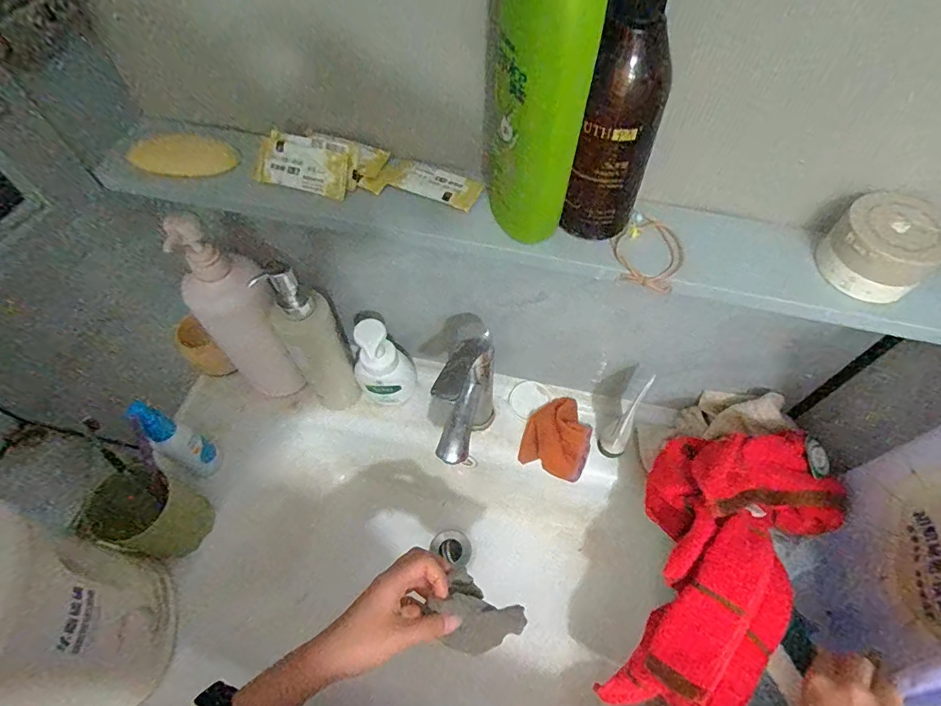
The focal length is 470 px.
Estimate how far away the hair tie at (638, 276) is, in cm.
35.2
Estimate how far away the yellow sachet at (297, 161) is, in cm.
36.9
